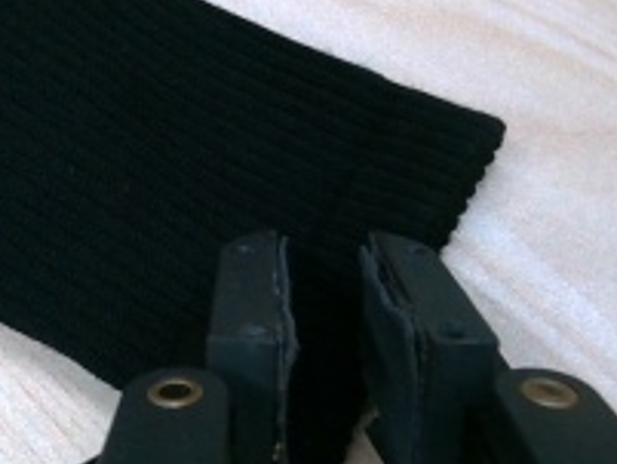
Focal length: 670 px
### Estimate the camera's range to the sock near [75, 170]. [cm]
10.9 cm

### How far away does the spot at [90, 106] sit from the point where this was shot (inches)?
4.6 in

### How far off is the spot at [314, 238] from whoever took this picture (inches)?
4.0 in

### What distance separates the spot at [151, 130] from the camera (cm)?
11.4 cm

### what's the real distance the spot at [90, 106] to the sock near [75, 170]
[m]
0.014 m

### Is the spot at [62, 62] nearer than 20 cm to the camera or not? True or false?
true

